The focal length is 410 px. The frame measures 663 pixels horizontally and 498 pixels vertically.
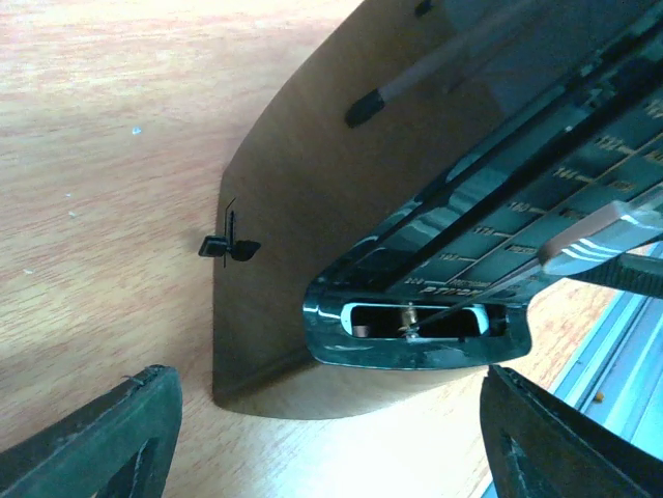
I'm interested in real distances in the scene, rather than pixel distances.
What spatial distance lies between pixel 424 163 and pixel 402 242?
17 millimetres

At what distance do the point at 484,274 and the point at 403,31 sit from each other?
57 mm

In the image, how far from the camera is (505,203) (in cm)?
7.2

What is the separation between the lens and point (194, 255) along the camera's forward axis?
155 millimetres

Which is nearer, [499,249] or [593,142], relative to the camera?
[593,142]

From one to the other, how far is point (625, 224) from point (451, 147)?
32 mm

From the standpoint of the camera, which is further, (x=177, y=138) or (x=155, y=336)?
(x=177, y=138)

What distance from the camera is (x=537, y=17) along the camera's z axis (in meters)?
0.06

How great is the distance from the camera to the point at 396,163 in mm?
76

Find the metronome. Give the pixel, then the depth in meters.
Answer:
(435, 239), 0.081 meters

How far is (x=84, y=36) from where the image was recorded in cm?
16.9

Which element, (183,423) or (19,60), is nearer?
(183,423)

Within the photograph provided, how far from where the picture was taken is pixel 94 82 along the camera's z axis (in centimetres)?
16.3

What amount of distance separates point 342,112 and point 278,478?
0.399ft

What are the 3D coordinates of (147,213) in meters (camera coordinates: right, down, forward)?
(-0.069, -0.012, 0.153)

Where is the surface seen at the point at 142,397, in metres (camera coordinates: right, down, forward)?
(-0.036, 0.029, 0.077)

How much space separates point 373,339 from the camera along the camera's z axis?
0.317ft

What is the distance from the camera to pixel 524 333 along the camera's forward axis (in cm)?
12.5
